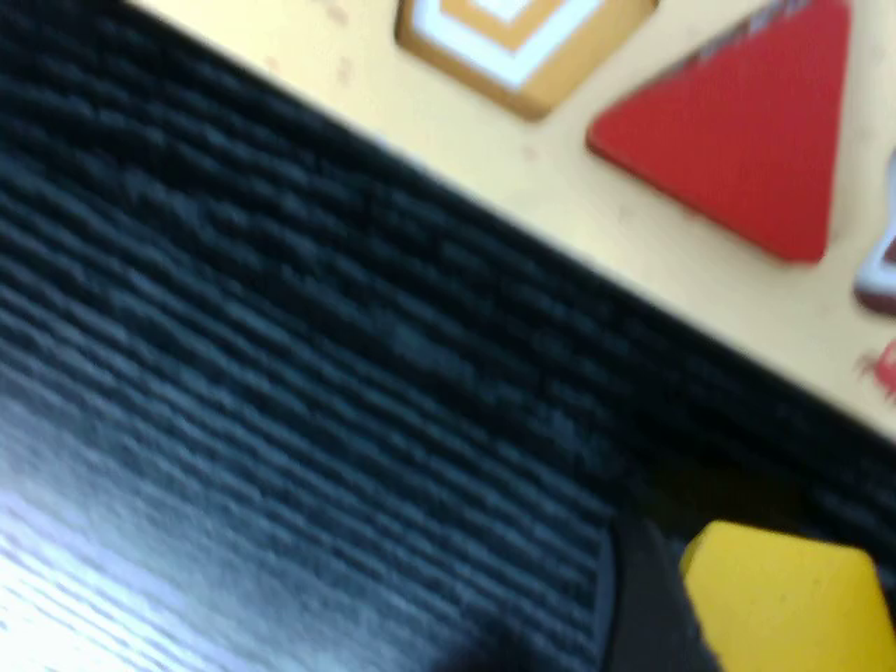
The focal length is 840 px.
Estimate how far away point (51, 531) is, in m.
0.15
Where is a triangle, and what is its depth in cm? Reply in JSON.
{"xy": [742, 133], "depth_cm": 12.4}
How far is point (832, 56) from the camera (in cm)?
12.0
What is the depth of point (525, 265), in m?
0.13
